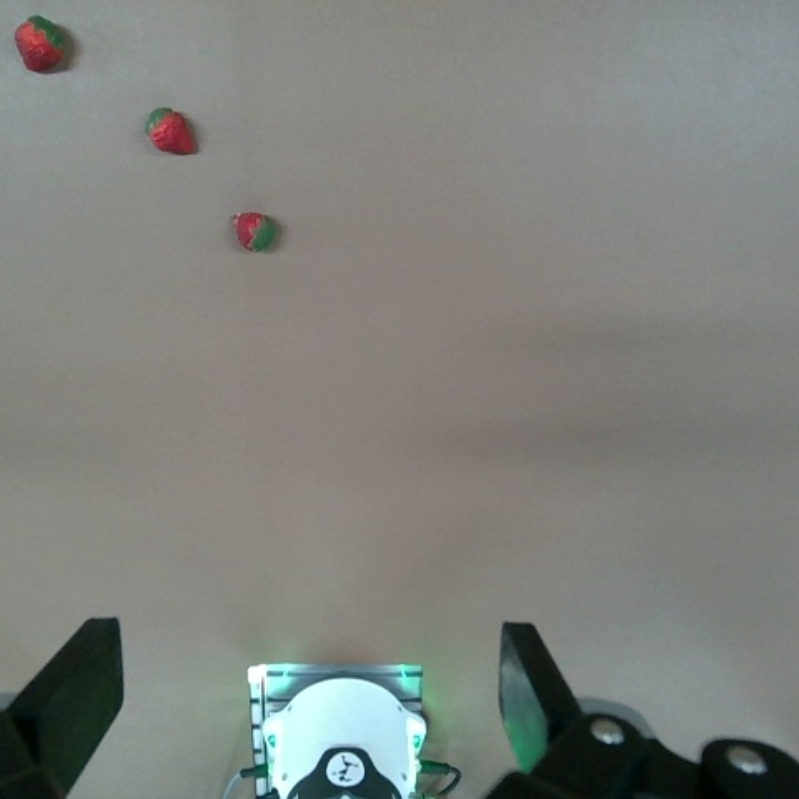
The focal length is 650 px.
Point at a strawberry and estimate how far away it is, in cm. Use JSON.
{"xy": [40, 40], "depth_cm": 47.9}
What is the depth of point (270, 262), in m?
0.563
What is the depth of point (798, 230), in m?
0.561
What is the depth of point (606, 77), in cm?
51.6
